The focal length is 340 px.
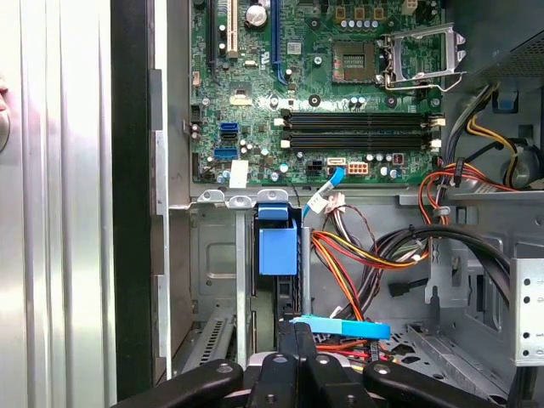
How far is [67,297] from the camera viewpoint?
34.9cm

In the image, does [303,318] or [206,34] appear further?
[206,34]

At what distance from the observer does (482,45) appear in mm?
278

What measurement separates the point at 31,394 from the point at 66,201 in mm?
207

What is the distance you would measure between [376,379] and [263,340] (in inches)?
4.04

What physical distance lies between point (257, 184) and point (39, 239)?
23.6cm

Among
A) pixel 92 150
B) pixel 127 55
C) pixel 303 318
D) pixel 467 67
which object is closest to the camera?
pixel 127 55

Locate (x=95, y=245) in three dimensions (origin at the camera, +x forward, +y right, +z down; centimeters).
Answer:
(34.8, -18.4, 3.8)

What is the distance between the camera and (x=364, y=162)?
0.321 m

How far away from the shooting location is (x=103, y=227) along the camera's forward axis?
34.8 centimetres

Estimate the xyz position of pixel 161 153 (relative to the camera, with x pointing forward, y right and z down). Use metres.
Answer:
(0.177, -0.058, -0.029)

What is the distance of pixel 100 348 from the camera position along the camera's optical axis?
35.1 centimetres

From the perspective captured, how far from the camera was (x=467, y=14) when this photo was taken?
29.7cm

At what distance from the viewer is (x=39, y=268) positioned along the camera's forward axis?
348 millimetres

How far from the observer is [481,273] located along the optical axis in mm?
334

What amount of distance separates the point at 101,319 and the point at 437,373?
1.055 ft

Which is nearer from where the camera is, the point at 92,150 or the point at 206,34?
the point at 206,34
